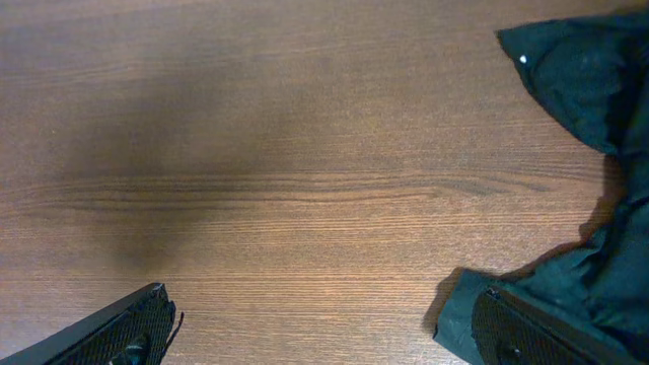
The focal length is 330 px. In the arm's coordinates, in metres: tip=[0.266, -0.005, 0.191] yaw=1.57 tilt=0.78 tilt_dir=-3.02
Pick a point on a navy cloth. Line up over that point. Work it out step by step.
Navy cloth: pixel (598, 81)
Going straight down, the gripper lands at: (350, 299)
Error right in the picture: about 0.241 m
Error up in the picture: about 0.196 m
Picture right, in the arm's axes = (cos(yaw), sin(yaw)) = (cos(1.57), sin(1.57)) = (0.001, 1.000)
Picture up, in the arm's axes = (-sin(yaw), cos(yaw)) = (-1.000, 0.001)
Move = error right * picture right + error up * picture up = 0.241 * (0.001, 1.000) + 0.196 * (-1.000, 0.001) = (-0.196, 0.241) m
Goal = tip + move = (0.266, -0.005) + (-0.196, 0.241) = (0.070, 0.236) m
Distance to move = sqrt((-0.196)^2 + 0.241^2) = 0.311 m
Lined up to begin with (within 0.02 m)? 0.311 >= 0.02, so no
